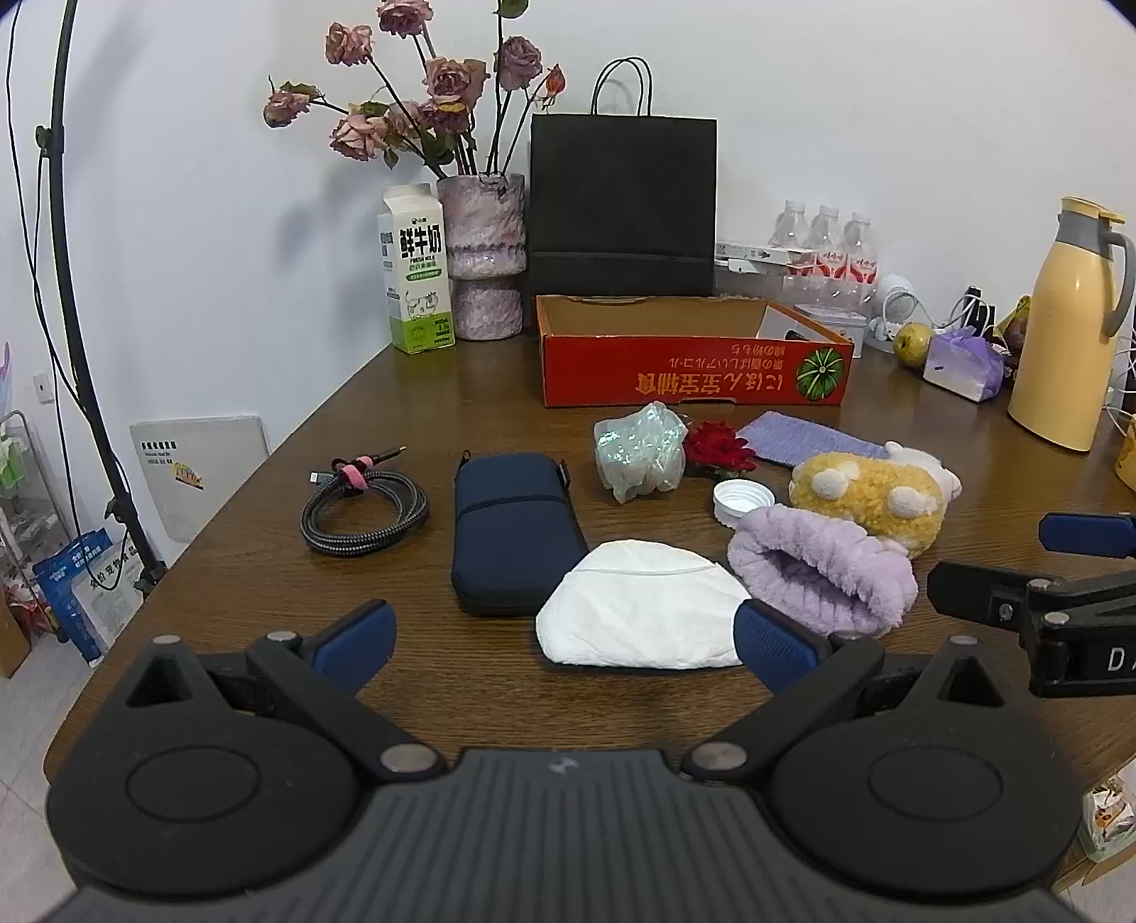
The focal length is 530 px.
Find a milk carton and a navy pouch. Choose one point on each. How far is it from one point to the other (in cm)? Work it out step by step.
Milk carton: pixel (412, 232), depth ≈ 63.0 cm
Navy pouch: pixel (518, 537), depth ≈ 28.2 cm
Difference in the image plane ≈ 39.5 cm
Depth difference = 63.0 - 28.2 = 34.8 cm
Distance = √(difference in the image plane² + depth difference²) = √(39.5² + 34.8²) = 52.6 cm
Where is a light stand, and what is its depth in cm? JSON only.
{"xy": [120, 498], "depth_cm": 60.4}
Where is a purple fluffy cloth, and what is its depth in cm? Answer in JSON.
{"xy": [834, 578], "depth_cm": 22.2}
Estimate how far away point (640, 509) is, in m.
0.353
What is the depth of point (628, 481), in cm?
33.8
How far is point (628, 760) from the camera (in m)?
0.059
